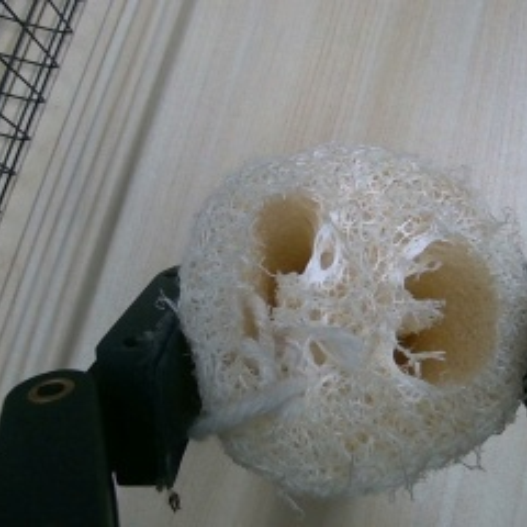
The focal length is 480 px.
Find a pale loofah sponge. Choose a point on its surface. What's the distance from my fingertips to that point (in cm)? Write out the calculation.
Where the fingertips would meet: at (354, 295), depth ≈ 11.4 cm
Pale loofah sponge: at (356, 306), depth ≈ 6.7 cm
Forward = object depth - fingertip depth = 6.7 - 11.4 = -4.7 cm
Right of the fingertips ≈ -0.4 cm
Down from the fingertips ≈ -0.2 cm
Distance = √(forward² + right² + down²) = √((-4.7)² + (-0.4)² + (-0.2)²) = 4.7 cm
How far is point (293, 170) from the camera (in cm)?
7.3
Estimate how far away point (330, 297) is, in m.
0.067
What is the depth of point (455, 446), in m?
0.064
